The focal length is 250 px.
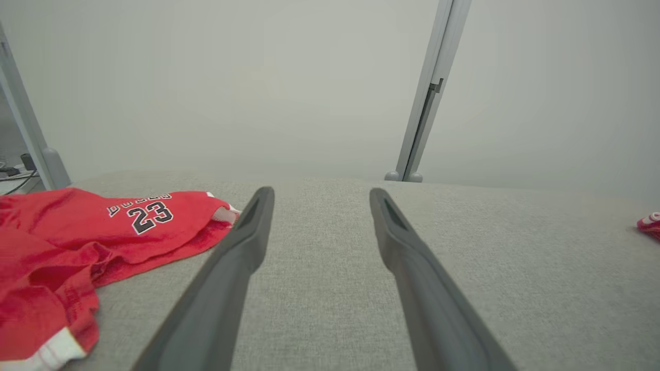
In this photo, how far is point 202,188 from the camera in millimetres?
357

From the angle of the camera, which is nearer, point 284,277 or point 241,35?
point 284,277

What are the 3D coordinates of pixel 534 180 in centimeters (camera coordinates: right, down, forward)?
(62.8, 0.6, 75.2)

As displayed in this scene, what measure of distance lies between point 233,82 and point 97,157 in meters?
0.464

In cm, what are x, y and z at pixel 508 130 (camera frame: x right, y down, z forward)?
(48.9, -13.1, 67.4)

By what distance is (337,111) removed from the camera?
643mm

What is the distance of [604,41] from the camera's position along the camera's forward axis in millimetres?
562

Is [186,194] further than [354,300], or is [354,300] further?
[186,194]

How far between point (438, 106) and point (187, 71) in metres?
0.619

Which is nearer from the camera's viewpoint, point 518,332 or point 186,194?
point 518,332

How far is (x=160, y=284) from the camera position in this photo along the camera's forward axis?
0.210 m

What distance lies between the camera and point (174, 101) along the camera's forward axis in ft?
2.036

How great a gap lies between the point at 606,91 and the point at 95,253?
1056 millimetres

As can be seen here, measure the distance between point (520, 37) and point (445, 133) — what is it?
0.876ft

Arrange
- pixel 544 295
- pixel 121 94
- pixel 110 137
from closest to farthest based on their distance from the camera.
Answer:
1. pixel 544 295
2. pixel 121 94
3. pixel 110 137

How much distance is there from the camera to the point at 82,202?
25.7 cm

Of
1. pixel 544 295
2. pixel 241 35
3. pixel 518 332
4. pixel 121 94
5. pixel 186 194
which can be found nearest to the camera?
pixel 518 332

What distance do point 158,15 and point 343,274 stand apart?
656 millimetres

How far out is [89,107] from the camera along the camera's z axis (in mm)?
620

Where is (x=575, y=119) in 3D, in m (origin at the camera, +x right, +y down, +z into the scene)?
(0.670, -0.161, 0.658)

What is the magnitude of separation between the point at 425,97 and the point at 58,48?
0.884 m

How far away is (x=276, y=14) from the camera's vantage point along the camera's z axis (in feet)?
1.760

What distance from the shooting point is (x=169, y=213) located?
0.265 m
